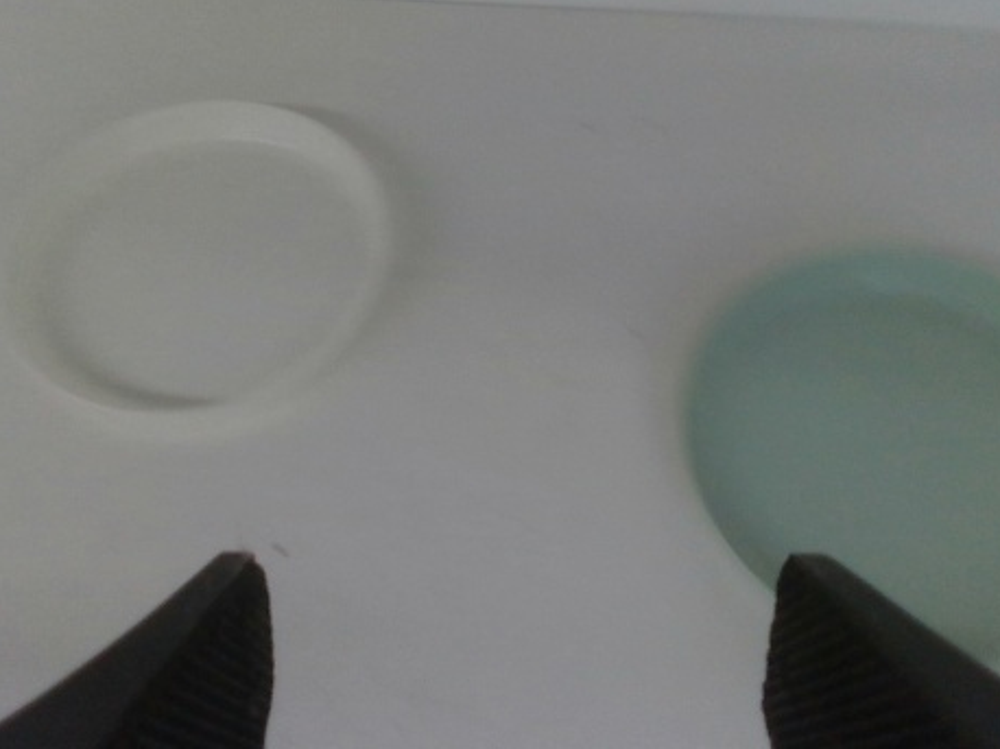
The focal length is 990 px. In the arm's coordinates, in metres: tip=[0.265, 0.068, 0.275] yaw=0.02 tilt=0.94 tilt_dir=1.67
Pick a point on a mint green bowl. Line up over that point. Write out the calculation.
Mint green bowl: pixel (918, 446)
Going straight down, the gripper lands: below the image
Offset right in the image: about 0.156 m
Offset up in the image: about 0.161 m
Image right, in the arm's axes = (cos(yaw), sin(yaw)) = (cos(0.02), sin(0.02)) = (1.000, 0.020)
Image up, in the arm's axes = (-sin(yaw), cos(yaw)) = (-0.020, 1.000)
Move = offset right * image right + offset up * image up = 0.156 * (1.000, 0.020) + 0.161 * (-0.020, 1.000) = (0.153, 0.164) m
New position = tip + move = (0.265, 0.068) + (0.153, 0.164) = (0.418, 0.232) m
Length of the move = sqrt(0.153^2 + 0.164^2) = 0.224 m
Lined up before moving (within 0.02 m)? 0.224 >= 0.02, so no
